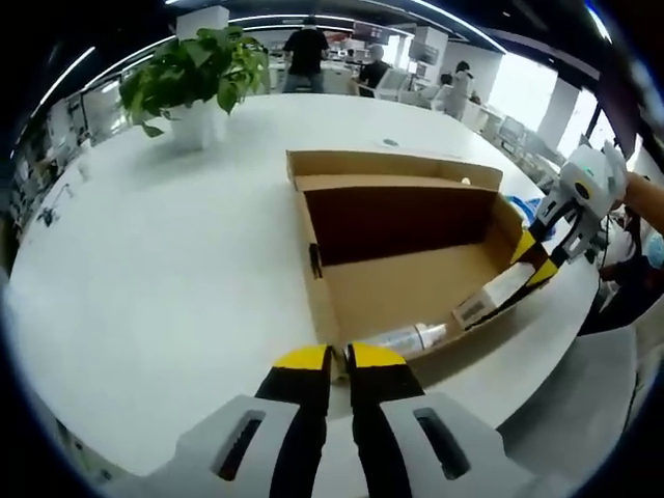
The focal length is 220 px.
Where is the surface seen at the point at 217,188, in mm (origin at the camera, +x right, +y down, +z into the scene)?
(-204, -98, 315)

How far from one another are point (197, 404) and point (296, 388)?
157mm

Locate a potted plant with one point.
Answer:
(197, 73)

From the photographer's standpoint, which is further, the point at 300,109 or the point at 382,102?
the point at 382,102

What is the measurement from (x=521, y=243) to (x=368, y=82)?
8.979ft

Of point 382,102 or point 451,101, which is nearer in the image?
point 382,102

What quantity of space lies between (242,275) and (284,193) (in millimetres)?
151

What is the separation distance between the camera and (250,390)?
0.495ft

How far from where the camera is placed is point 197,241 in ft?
0.801

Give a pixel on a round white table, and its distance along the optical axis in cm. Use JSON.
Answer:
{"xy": [156, 259], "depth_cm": 21.5}

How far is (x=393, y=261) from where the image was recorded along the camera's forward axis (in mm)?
261

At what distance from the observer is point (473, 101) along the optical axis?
3083 mm

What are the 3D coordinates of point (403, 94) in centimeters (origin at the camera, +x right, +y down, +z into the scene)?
(90.5, -217.9, 249.5)

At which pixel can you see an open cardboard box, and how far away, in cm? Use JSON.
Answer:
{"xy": [415, 270], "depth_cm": 25.7}

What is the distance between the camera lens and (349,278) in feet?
0.783

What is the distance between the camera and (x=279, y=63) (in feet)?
7.448

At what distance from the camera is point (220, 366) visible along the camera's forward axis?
0.158 metres

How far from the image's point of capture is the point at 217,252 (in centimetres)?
23.8

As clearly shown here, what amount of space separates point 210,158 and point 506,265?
1.908 ft

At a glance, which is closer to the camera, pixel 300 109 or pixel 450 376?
pixel 450 376
